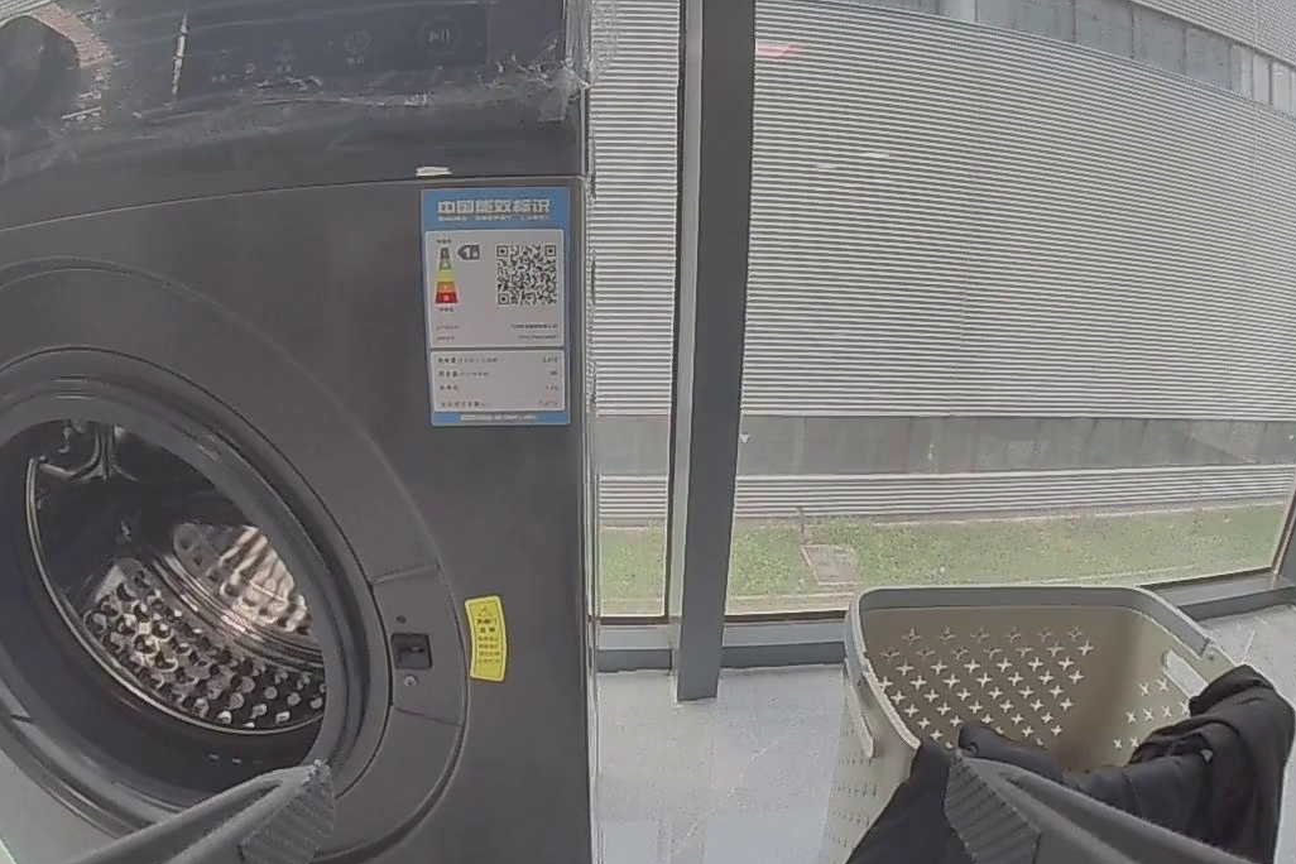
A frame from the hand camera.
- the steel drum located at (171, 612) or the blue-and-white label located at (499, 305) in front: the blue-and-white label
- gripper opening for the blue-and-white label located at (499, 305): 6.6 centimeters
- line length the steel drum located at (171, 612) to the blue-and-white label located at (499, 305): 40.0 centimeters
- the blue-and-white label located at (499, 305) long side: 10.9 centimeters
